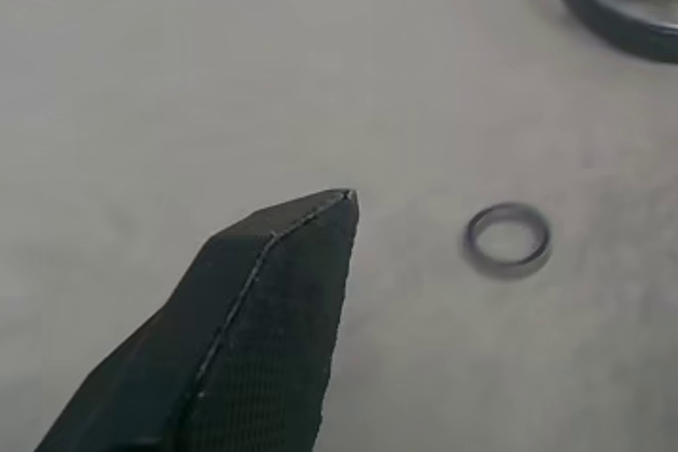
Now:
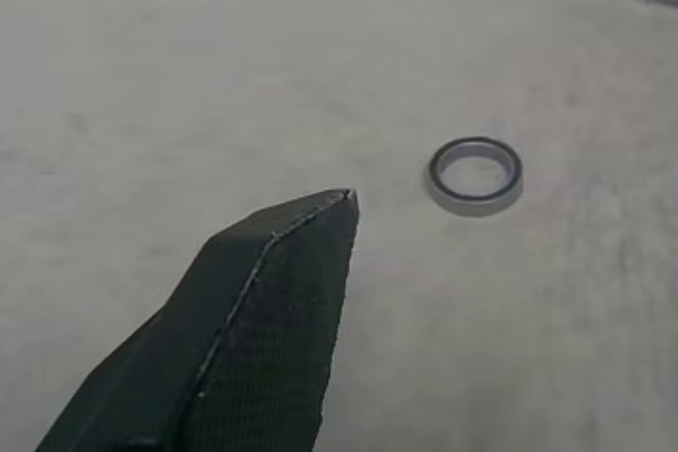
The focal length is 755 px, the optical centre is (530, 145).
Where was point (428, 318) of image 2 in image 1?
[478, 377]
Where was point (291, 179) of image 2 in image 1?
hidden
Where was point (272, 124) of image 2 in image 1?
hidden
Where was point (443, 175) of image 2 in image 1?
[478, 242]
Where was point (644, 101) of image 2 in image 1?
[651, 157]
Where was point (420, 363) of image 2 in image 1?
[476, 419]
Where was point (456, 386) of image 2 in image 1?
[511, 437]
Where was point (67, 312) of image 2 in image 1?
hidden
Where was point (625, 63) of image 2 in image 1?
[630, 121]
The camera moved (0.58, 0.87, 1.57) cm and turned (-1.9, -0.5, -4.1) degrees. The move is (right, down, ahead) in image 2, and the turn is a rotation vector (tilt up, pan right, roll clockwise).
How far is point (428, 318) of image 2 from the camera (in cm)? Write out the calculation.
Match in image 1: (478, 377)
Lens distortion: small
With the camera's turn undone = (478, 377) rotated by (1.9, 0.5, 4.1) degrees = (470, 346)
Disparity in x = 470 - 428 = 42 px
Pixels from centre = 470 - 530 = -60 px
Depth = (focal length * move right - pixels from centre * move ahead) / disparity = (755 * 0.58 - (-60) * 1.57) / 42 = (437.9 - (-94.2)) / 42 = 532.1 / 42 = 12.7 cm
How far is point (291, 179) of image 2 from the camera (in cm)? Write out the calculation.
Match in image 1: hidden, so can't triangulate
Depth by eye ~ 14.3 cm
